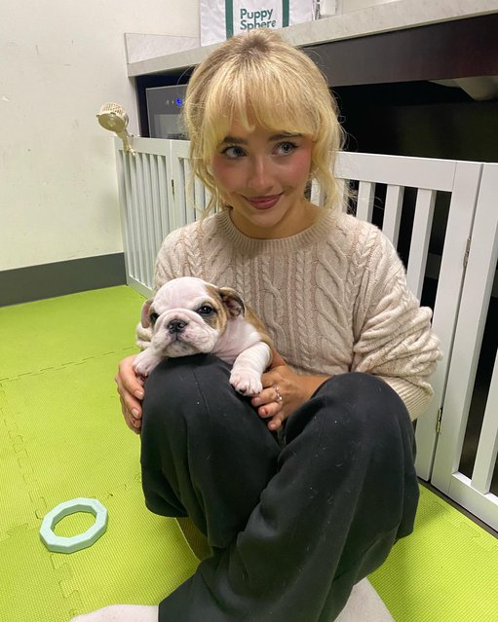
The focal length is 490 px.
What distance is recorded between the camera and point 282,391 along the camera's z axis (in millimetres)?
755

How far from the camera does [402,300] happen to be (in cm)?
84

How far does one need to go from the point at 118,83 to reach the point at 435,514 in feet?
6.68

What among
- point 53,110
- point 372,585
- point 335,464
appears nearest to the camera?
point 335,464

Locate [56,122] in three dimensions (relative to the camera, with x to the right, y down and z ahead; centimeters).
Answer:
(-80, -79, 202)

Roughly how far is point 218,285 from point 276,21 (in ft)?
5.76

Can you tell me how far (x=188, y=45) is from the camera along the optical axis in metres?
2.32

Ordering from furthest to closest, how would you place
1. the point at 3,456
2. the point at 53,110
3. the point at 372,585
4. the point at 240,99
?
the point at 53,110 → the point at 3,456 → the point at 372,585 → the point at 240,99

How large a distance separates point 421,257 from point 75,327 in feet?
4.57

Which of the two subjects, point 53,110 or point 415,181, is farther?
point 53,110

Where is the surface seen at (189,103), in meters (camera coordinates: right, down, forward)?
(-0.10, -0.35, 0.82)

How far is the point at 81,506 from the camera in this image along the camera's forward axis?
104 cm

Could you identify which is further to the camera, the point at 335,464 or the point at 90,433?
the point at 90,433

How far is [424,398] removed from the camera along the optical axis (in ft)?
2.88

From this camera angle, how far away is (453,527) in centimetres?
100

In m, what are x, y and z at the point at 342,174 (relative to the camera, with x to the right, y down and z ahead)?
(0.22, -0.32, 1.12)

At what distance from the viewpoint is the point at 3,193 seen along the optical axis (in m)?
1.99

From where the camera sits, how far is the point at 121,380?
0.85m

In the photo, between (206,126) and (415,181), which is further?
(415,181)

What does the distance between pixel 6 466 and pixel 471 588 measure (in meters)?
1.04

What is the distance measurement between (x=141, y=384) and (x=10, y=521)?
50 centimetres

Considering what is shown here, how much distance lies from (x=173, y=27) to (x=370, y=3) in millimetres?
902

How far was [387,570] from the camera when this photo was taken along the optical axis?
2.95ft
